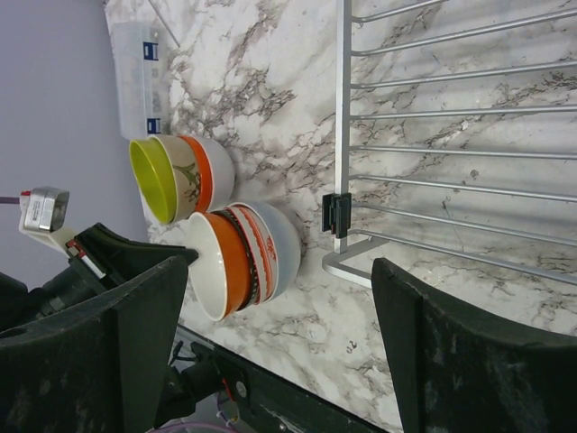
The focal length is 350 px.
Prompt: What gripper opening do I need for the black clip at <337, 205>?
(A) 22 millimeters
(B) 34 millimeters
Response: (A)

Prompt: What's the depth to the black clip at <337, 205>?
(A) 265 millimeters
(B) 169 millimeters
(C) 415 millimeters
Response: (A)

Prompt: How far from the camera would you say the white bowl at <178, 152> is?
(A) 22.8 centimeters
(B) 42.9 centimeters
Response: (B)

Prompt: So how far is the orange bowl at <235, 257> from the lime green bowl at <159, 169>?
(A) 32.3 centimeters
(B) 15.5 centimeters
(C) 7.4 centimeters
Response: (B)

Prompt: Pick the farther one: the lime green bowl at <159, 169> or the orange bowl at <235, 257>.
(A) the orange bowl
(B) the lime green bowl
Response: (B)

